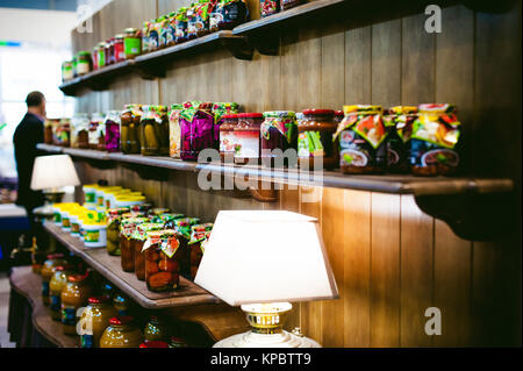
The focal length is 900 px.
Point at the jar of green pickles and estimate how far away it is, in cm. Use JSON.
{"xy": [155, 130], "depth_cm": 278.8}
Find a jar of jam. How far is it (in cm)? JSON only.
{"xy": [435, 141], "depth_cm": 172.3}
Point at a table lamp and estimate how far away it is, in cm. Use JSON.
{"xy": [266, 272], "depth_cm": 192.0}
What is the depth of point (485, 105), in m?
1.780
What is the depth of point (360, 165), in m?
1.792
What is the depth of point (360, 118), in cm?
179.5
